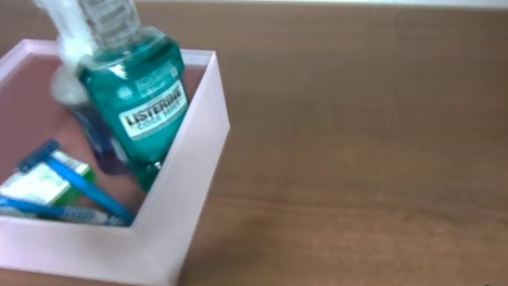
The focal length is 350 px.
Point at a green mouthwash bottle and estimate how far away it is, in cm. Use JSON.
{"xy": [130, 77], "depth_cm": 24.9}
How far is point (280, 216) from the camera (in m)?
0.32
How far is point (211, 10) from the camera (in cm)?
57.8
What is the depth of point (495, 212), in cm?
32.4
